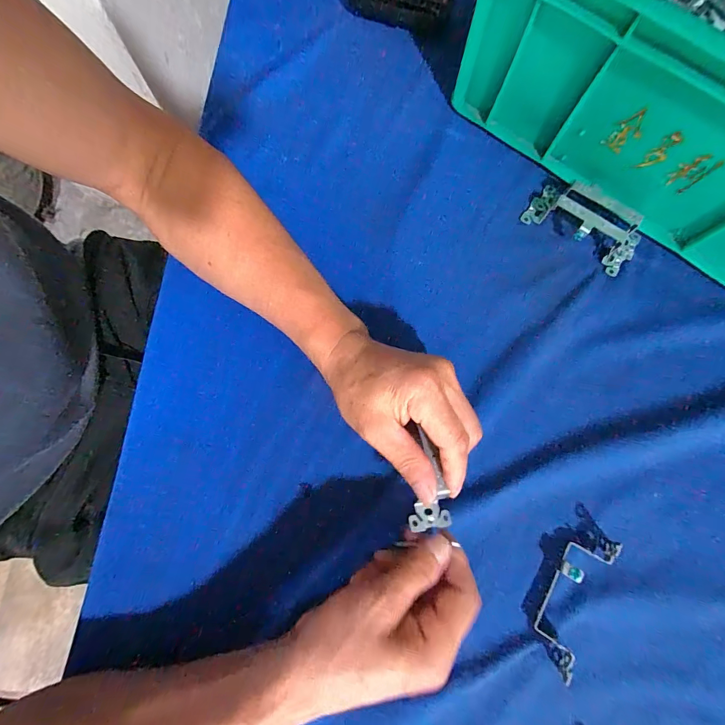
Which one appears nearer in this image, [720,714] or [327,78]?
[720,714]

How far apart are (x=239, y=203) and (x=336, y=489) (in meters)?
0.25

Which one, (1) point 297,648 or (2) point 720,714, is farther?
(2) point 720,714

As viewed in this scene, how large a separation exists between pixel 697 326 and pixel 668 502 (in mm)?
166

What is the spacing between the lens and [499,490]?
30.4cm

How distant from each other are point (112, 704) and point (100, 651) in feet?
0.14

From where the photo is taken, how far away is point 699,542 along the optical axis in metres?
0.30

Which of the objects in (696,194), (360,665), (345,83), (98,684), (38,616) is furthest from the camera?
(38,616)

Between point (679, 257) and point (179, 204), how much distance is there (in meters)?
0.45

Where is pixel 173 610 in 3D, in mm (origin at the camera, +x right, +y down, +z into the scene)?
(-147, 193, 282)

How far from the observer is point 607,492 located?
307mm

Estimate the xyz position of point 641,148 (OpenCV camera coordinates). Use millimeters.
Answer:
(235, -180, 304)

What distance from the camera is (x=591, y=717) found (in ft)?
0.89

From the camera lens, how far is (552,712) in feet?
0.90

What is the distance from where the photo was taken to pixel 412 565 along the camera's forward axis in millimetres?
237

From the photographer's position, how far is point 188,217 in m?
0.28

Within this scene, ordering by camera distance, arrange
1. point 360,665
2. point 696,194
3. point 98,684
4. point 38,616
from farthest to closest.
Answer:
point 38,616 > point 696,194 > point 98,684 > point 360,665

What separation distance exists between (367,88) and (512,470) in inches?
16.83

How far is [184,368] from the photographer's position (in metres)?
0.34

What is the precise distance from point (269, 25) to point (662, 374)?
545mm

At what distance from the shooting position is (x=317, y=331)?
27.5 centimetres

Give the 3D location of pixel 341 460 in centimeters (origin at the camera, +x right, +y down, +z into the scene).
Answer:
(-1.8, 8.6, 31.6)

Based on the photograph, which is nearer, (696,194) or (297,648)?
(297,648)
